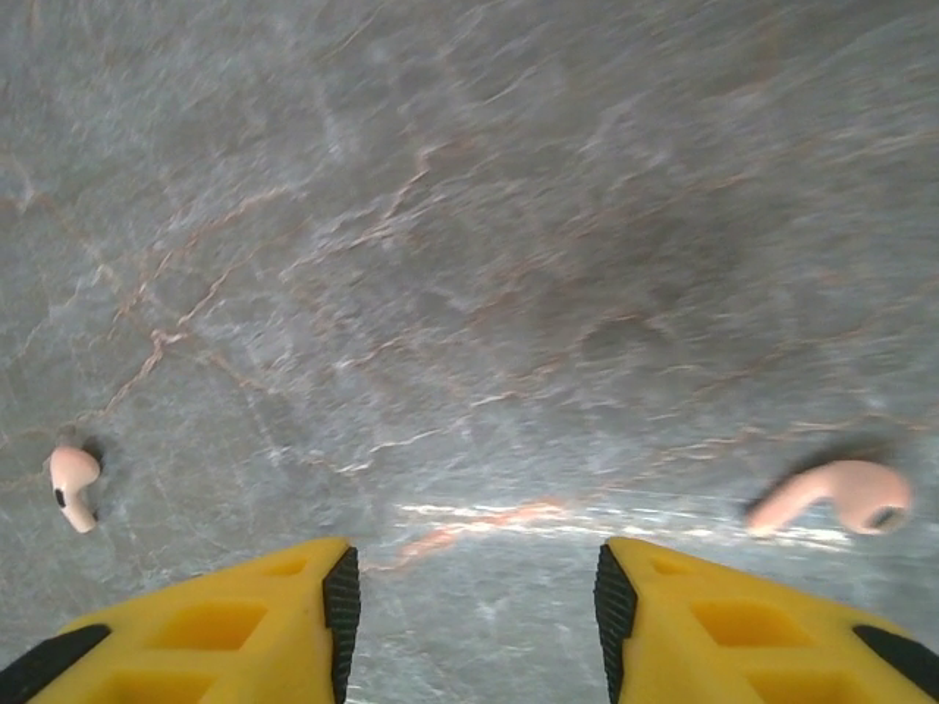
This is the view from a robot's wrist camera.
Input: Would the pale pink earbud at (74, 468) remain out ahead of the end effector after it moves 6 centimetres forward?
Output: yes
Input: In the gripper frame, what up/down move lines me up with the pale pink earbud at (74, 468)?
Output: down: 4.8 centimetres
